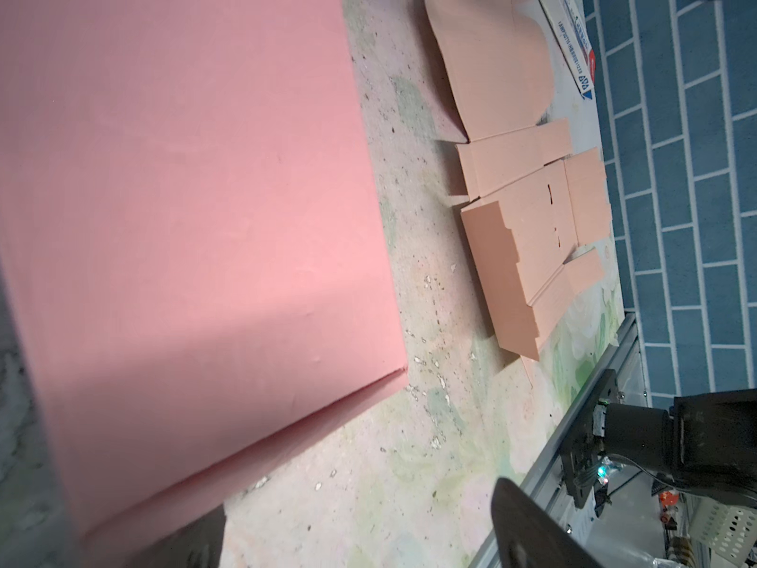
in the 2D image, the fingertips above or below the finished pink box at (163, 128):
below
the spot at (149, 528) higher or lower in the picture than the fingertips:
lower
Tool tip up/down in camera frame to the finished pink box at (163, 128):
up
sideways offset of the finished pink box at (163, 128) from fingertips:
47 millimeters to the left
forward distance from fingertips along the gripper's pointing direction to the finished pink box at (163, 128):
30 millimeters
